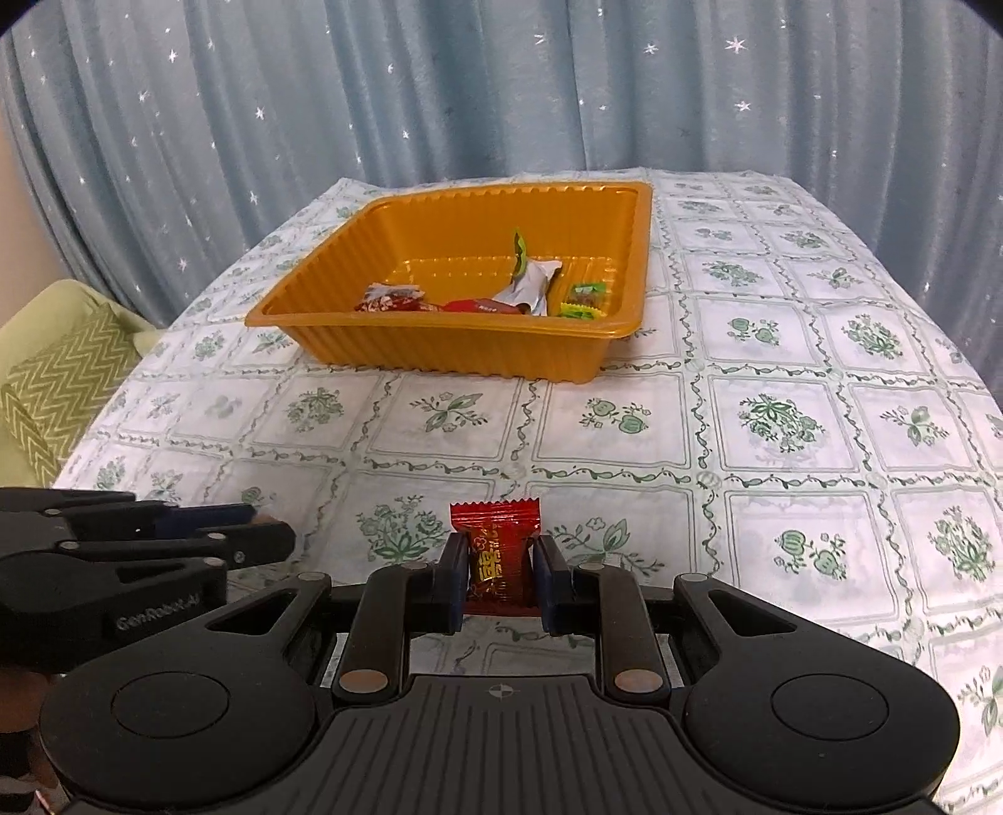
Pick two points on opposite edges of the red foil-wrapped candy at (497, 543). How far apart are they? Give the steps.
True size ≈ 3.6 cm
Edges: (494, 501), (502, 613)
Apparent size = √((502 − 494)² + (613 − 501)²) = 112 px
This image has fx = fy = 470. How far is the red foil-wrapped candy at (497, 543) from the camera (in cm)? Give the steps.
Distance from the camera = focal length × true size / apparent size = 470 × 3.6 / 112 = 15.1 cm
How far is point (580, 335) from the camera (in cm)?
22.3
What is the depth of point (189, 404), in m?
0.354
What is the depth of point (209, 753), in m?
0.037
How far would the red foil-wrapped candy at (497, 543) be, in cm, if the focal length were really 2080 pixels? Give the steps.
Distance from the camera = focal length × true size / apparent size = 2080 × 3.6 / 112 = 66.9 cm
